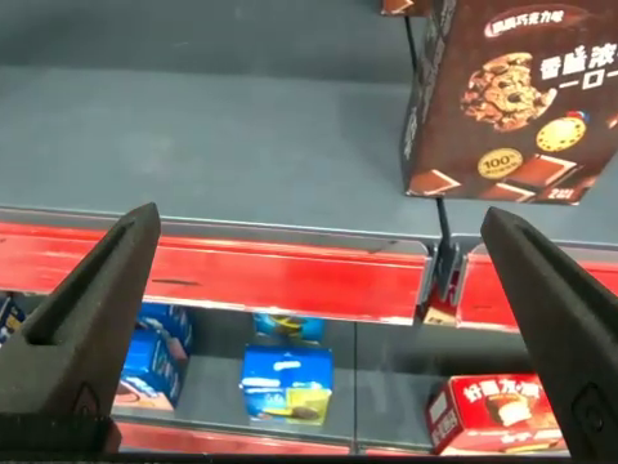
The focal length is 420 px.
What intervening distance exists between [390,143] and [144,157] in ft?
0.487

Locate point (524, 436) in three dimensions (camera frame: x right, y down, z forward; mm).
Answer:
(232, 220, 458)

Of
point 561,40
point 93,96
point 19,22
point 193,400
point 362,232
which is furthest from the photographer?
point 193,400

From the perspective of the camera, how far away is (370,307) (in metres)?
0.223

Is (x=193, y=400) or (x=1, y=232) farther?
(x=193, y=400)

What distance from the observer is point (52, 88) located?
295 mm

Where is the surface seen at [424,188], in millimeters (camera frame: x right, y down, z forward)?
(60, -22, 221)

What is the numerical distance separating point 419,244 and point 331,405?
1.395 feet

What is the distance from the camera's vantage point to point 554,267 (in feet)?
0.326

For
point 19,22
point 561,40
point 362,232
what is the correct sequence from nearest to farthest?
1. point 561,40
2. point 362,232
3. point 19,22

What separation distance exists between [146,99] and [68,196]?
0.094 metres

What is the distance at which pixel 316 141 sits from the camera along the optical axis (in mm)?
258

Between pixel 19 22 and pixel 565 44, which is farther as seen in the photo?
pixel 19 22

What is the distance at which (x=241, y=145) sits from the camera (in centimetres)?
25.6

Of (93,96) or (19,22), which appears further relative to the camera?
(19,22)

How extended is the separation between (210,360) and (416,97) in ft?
1.624

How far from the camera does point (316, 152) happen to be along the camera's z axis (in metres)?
0.251

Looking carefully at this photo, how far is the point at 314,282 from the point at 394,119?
12.5 cm

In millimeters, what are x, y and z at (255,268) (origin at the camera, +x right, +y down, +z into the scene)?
(-28, 19, 215)

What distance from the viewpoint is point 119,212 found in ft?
0.723

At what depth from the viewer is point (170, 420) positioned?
0.544 meters

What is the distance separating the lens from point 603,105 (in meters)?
0.177

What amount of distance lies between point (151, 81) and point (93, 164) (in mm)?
90
